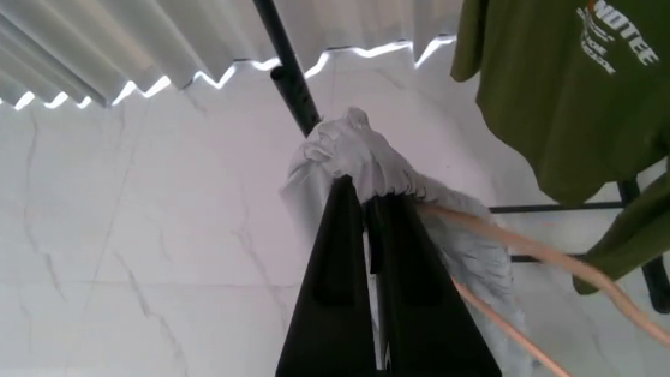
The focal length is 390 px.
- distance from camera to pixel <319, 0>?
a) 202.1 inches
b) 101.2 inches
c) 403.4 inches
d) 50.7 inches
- d) 50.7 inches
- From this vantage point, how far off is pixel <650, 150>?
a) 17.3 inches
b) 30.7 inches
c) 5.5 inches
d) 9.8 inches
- a) 17.3 inches
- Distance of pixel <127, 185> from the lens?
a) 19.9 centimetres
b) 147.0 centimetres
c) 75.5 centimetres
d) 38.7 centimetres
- b) 147.0 centimetres
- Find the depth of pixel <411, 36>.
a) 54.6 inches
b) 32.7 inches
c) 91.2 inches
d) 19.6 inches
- a) 54.6 inches
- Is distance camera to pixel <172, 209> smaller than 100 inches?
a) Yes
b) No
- a) Yes
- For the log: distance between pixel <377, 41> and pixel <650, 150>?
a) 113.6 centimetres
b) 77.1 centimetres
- a) 113.6 centimetres
